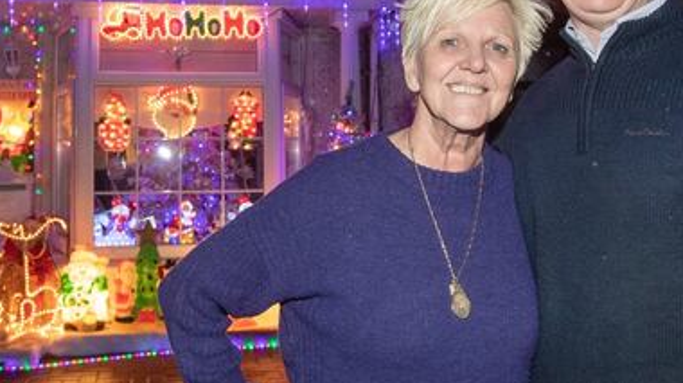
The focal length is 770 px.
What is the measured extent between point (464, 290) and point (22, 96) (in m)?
7.78

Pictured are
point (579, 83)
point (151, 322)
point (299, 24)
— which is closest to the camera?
point (579, 83)

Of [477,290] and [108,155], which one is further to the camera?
[108,155]

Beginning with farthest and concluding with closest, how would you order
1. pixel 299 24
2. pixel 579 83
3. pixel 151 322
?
pixel 299 24
pixel 151 322
pixel 579 83

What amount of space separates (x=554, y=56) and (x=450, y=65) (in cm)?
881

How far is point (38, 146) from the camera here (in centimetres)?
865

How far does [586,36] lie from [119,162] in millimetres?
6813

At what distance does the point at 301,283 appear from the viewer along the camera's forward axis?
1.96 m

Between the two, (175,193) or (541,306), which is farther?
(175,193)

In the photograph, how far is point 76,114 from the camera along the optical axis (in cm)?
791

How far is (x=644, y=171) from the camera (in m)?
1.74

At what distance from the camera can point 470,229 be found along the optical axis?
2.04m

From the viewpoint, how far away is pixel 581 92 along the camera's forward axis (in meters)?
1.90

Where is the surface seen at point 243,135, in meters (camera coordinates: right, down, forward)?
(-1.06, -0.61, 8.31)

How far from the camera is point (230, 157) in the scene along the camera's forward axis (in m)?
8.41

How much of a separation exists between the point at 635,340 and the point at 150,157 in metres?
7.00

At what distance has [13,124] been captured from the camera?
8.52 m

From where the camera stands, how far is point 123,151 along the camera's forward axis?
26.5 ft

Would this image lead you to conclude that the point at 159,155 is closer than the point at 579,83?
No

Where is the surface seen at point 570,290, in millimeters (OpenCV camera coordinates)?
(546, 231, 1871)

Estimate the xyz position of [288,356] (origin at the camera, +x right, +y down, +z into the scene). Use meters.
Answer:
(-0.14, 0.43, 2.08)

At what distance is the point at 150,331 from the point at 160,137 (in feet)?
6.86

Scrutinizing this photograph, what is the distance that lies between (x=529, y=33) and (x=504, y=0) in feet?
0.46
